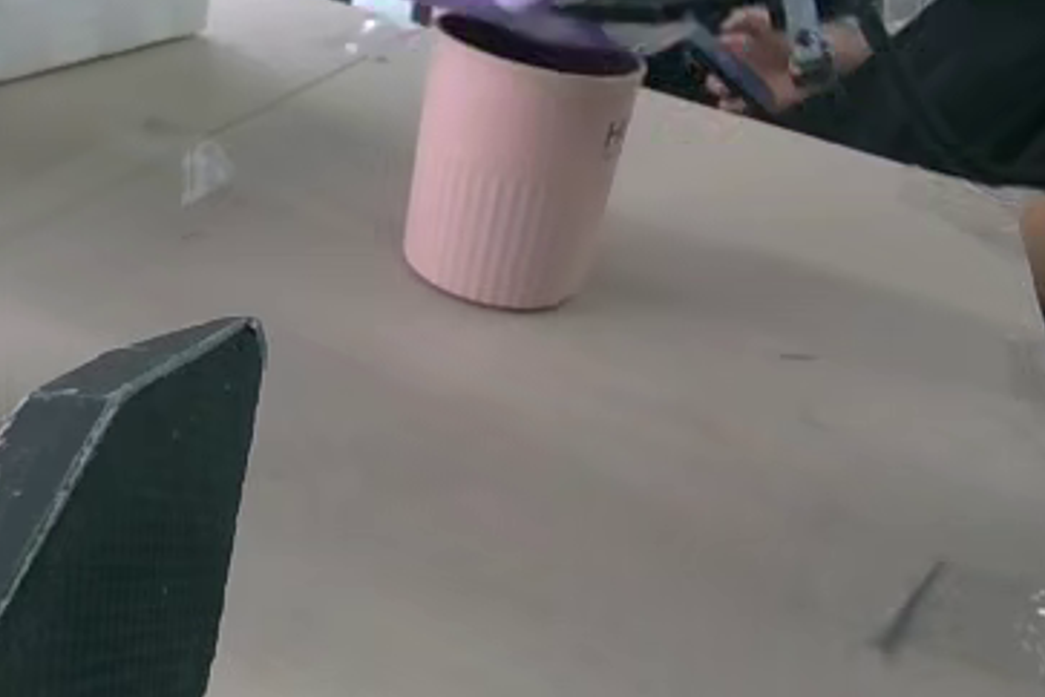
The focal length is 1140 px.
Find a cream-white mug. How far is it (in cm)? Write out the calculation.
Location: (516, 165)
Endpoints: (417, 144), (609, 192)
Size in the image = √((609 − 417)² + (192 − 144)²) = 198 px
True size ≈ 7.3 cm
Distance from the camera = focal length × true size / size in the image = 1140 × 7.3 / 198 = 42.0 cm
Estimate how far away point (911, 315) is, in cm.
51.1
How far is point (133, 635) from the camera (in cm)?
7.2
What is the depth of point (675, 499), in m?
0.348
